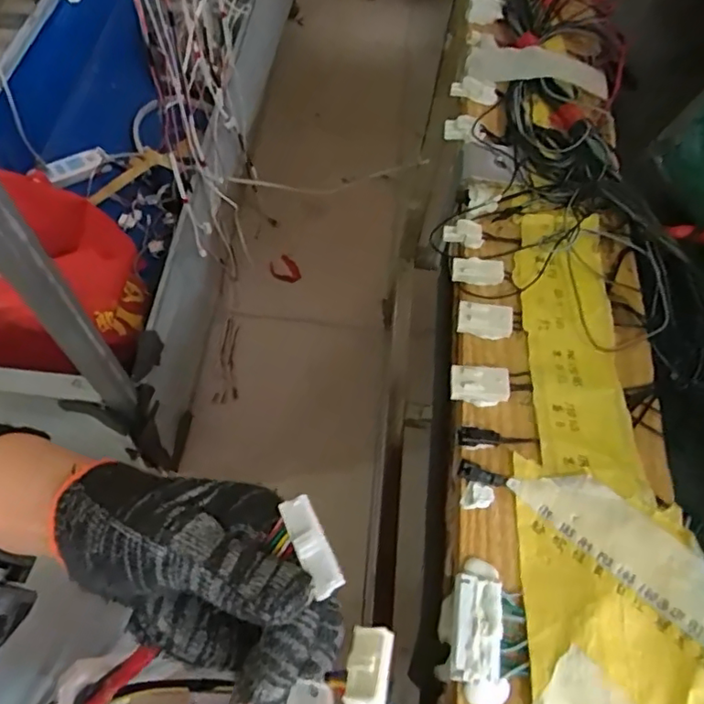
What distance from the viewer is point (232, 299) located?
1226 millimetres

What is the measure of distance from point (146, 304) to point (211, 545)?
869 mm

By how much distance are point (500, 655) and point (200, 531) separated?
0.126 metres

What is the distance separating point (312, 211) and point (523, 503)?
1.223m

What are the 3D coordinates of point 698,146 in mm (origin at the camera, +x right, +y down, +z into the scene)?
(210, -125, 347)

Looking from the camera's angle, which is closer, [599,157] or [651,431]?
[651,431]

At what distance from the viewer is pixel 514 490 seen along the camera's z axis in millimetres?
258

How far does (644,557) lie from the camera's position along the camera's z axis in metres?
0.244

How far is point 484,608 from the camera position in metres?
0.231

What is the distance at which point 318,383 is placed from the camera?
1238mm

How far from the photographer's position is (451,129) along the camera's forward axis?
37.2cm

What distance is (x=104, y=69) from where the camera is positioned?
145.2 cm

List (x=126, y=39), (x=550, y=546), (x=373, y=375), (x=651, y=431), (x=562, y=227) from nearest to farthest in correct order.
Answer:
(x=550, y=546)
(x=651, y=431)
(x=562, y=227)
(x=373, y=375)
(x=126, y=39)

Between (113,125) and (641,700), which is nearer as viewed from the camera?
(641,700)

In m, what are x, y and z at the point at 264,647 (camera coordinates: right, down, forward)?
(-0.030, 0.102, 0.198)

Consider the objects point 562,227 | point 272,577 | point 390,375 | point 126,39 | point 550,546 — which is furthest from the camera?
point 126,39

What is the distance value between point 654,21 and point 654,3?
0.014 metres

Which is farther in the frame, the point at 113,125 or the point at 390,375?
the point at 113,125

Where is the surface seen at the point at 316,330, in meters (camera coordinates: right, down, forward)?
(-0.076, -0.047, 1.226)

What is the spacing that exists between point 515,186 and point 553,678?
0.260 m

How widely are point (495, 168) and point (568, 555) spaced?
228 mm

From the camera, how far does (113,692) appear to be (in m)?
0.377

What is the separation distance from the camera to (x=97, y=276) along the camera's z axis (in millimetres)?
895
